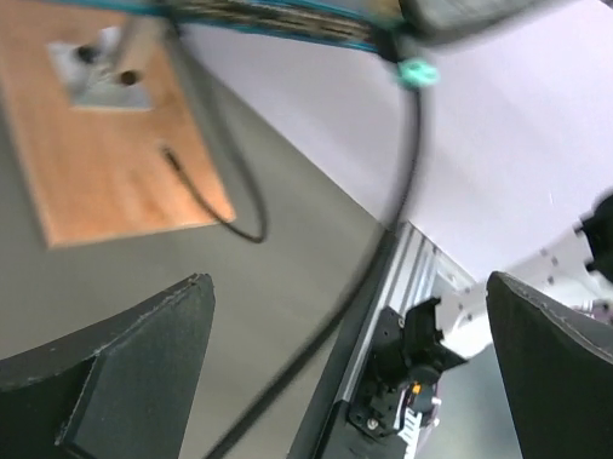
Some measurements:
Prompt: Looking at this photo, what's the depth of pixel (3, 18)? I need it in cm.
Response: The estimated depth of pixel (3, 18) from the camera is 58.5 cm.

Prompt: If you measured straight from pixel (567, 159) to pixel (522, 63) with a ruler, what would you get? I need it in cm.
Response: In the real scene, pixel (567, 159) and pixel (522, 63) are separated by 17.1 cm, point to point.

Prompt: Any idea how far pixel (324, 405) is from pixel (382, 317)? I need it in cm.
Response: A string stretched from pixel (324, 405) to pixel (382, 317) would measure 17.6 cm.

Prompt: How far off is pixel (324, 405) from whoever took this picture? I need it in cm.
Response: Pixel (324, 405) is at a depth of 59.2 cm.

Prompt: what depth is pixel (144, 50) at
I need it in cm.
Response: Pixel (144, 50) sits 53.9 cm from the camera.

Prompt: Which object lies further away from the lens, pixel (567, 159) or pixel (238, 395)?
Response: In this photo, of pixel (567, 159) and pixel (238, 395), the more distant one is pixel (567, 159).

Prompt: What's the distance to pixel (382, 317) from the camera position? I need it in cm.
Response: The camera's distance to pixel (382, 317) comes out to 71.4 cm.

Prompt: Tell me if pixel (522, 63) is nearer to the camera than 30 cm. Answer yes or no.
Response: no

